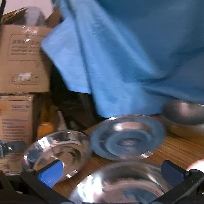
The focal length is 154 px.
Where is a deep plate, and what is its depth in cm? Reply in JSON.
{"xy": [58, 152], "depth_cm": 34.2}
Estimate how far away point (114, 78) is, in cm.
40.6
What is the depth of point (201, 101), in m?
0.290
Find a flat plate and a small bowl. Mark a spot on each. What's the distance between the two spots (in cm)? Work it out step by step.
Flat plate: at (129, 137), depth ~ 34.2 cm
Small bowl: at (189, 117), depth ~ 31.9 cm
Gap in the image plane ~ 14.5 cm
Depth gap = 34.2 - 31.9 = 2.3 cm
Total distance = sqrt(gap in the image plane**2 + depth gap**2) = sqrt(14.5**2 + 2.3**2) = 14.7 cm
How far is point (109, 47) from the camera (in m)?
0.358
